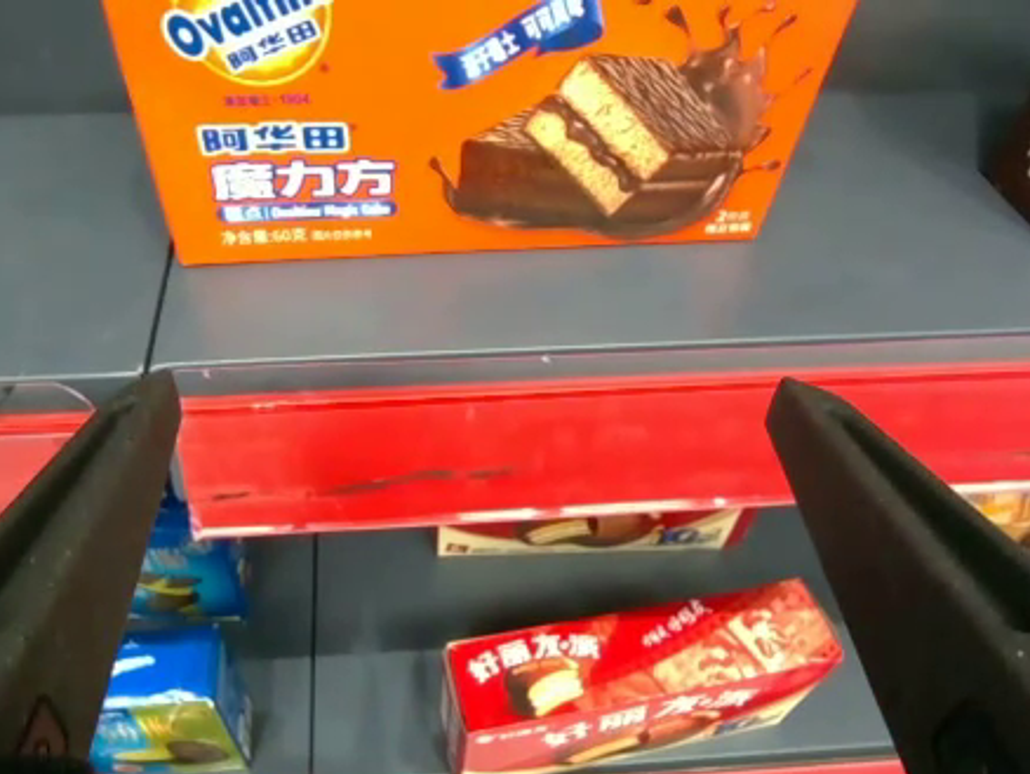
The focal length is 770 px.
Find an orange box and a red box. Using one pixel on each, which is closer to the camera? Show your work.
Orange box: pixel (476, 118), depth ≈ 19.6 cm
Red box: pixel (640, 683), depth ≈ 44.0 cm
Depths: 19.6 < 44.0
Closer to the camera: orange box
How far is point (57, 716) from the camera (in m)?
0.081
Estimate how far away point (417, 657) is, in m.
0.548
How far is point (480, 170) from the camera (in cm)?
20.7
